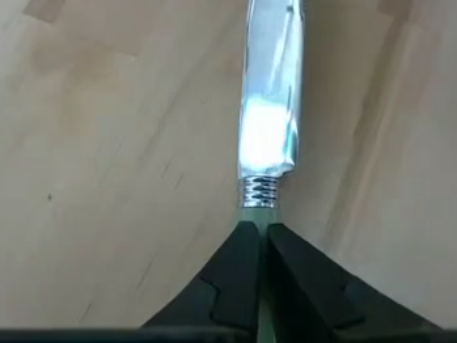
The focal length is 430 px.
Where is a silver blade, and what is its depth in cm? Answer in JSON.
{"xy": [267, 143], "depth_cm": 11.2}
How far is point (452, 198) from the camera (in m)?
0.123
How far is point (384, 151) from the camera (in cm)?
12.7
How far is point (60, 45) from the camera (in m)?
0.138
